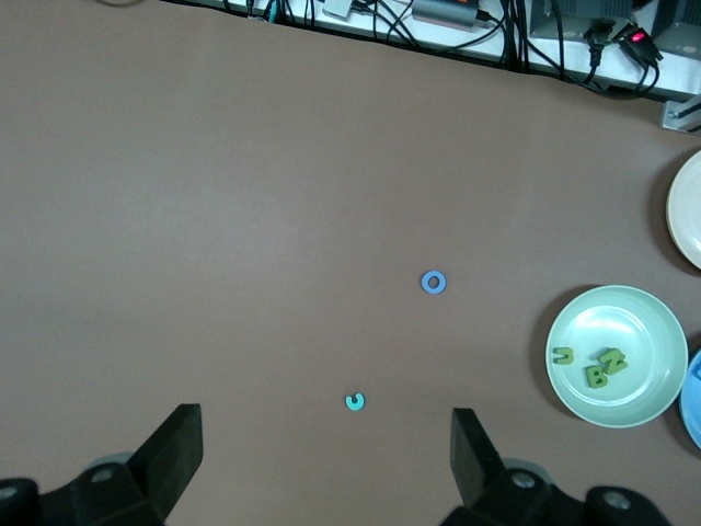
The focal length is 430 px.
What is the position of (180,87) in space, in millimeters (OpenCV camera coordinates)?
(-259, -269, 628)

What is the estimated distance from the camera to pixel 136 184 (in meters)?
0.623

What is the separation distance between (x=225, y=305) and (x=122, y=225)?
19.3cm

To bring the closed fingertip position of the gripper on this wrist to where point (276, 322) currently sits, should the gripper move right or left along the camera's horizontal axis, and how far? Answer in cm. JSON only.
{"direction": "left", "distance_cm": 10.2}

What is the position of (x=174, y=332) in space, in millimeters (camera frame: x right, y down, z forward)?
(-261, 94, 615)

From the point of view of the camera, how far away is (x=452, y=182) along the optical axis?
62.3 cm

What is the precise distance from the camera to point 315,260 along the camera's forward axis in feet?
2.031

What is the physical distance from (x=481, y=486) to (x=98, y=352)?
0.648m

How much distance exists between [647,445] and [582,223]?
336 millimetres

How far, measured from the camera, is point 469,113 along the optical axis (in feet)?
2.053

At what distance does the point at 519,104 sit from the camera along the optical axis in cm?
62.6

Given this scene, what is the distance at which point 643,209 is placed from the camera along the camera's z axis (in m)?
0.621

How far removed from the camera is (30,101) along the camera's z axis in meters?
0.627

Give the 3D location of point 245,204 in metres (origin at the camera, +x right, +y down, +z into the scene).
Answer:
(-0.158, -0.093, 0.622)

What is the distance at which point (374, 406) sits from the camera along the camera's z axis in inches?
24.08

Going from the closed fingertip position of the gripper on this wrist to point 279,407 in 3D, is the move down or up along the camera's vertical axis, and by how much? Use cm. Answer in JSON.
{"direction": "down", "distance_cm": 13.9}

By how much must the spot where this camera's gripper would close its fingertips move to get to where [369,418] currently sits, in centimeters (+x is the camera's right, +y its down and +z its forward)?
(3.3, 15.4, 44.7)

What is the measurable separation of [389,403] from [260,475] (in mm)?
213

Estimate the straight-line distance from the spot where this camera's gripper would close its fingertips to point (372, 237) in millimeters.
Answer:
470

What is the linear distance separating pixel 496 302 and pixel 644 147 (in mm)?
321

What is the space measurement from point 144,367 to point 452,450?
0.583 meters

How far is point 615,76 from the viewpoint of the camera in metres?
0.648
